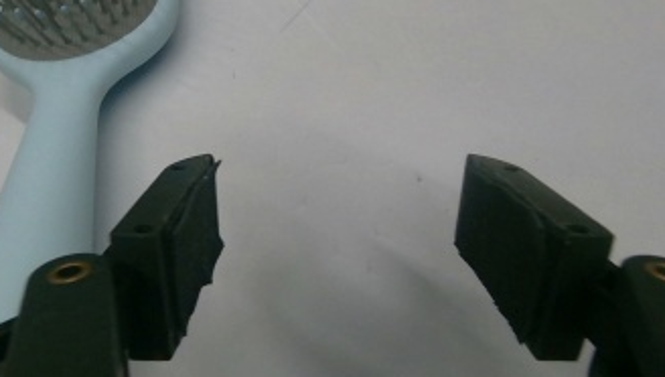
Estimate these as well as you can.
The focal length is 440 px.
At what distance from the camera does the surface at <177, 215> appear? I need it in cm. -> 7.6 centimeters.
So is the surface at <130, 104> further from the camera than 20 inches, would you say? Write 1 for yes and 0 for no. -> 0
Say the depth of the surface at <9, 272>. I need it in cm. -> Depth: 9.7 centimeters.
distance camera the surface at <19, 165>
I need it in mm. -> About 116 millimeters.
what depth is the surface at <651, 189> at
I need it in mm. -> About 135 millimeters.
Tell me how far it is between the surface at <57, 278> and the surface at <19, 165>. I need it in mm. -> About 72 millimeters, straight-line.
